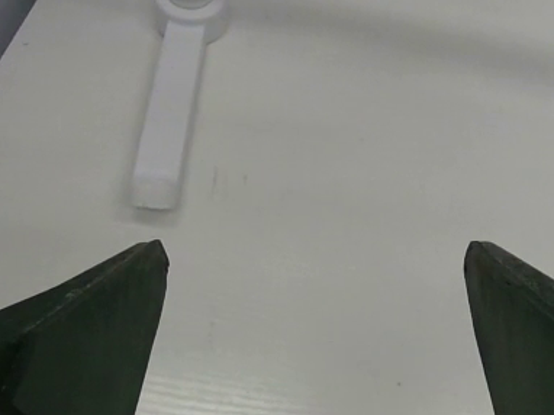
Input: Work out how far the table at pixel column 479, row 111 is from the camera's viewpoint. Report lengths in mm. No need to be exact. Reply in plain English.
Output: The table at pixel column 479, row 111 lies at roughly 445mm from the camera.
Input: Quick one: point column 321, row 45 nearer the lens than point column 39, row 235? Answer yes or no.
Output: no
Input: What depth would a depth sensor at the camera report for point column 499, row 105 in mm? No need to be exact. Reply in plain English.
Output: Relative to the camera, point column 499, row 105 sits at a depth of 448mm.
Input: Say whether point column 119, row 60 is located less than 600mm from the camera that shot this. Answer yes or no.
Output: yes
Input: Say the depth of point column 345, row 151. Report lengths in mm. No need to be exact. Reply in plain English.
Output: Relative to the camera, point column 345, row 151 sits at a depth of 422mm.
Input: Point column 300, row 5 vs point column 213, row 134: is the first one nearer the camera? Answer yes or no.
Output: no
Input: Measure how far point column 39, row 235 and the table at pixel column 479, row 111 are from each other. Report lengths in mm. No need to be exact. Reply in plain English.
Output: A straight line from point column 39, row 235 to the table at pixel column 479, row 111 would be 337mm long.
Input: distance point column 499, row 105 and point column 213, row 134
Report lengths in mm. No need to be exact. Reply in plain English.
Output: The distance of point column 499, row 105 from point column 213, row 134 is about 232mm.
